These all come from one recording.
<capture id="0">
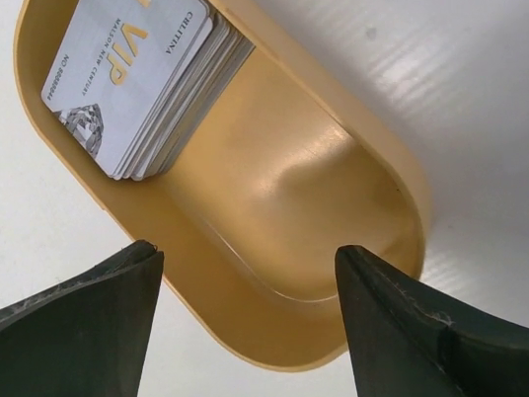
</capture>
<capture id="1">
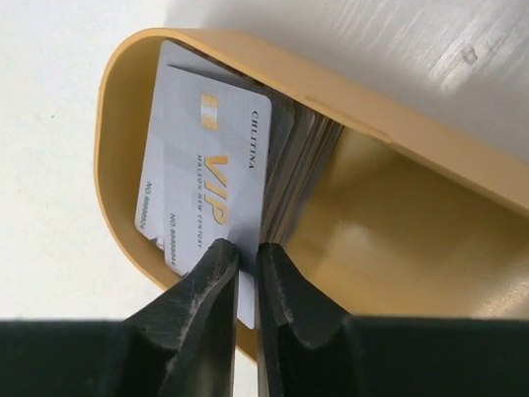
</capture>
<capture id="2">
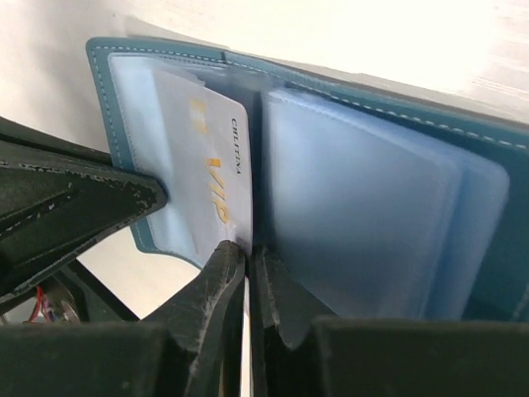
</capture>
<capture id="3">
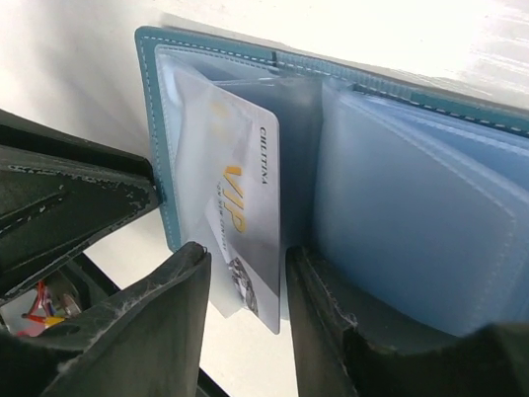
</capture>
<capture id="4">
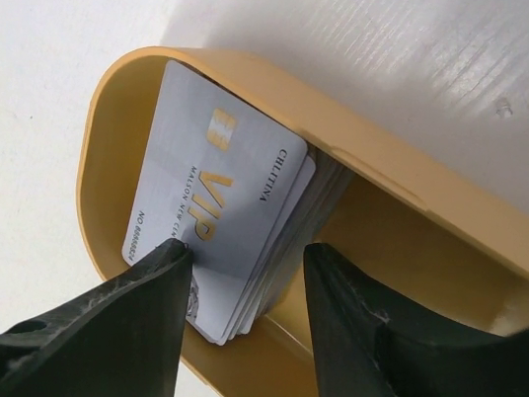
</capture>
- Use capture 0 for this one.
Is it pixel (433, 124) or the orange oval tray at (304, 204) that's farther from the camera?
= orange oval tray at (304, 204)
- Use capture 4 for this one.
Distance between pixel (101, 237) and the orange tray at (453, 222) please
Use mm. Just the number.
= 133
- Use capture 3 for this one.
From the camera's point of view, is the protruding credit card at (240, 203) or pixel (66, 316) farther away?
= pixel (66, 316)
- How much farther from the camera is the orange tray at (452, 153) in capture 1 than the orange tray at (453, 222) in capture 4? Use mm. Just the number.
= 21
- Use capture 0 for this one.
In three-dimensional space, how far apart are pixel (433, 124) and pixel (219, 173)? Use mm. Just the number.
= 95
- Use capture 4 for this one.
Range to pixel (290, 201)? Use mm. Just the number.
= 118
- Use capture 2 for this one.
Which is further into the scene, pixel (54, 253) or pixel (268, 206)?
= pixel (54, 253)
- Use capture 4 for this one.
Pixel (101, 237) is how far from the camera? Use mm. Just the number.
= 170
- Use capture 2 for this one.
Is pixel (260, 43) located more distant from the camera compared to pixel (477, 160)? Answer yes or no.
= Yes
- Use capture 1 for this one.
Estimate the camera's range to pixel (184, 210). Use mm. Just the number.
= 159
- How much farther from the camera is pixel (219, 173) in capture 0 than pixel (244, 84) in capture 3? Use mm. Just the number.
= 83
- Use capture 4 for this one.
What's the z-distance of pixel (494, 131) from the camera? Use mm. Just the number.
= 122
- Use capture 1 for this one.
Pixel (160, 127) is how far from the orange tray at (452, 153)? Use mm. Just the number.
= 99
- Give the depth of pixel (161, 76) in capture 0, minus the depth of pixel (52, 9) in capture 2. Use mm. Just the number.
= -29
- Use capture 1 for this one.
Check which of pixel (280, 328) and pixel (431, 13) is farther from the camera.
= pixel (431, 13)
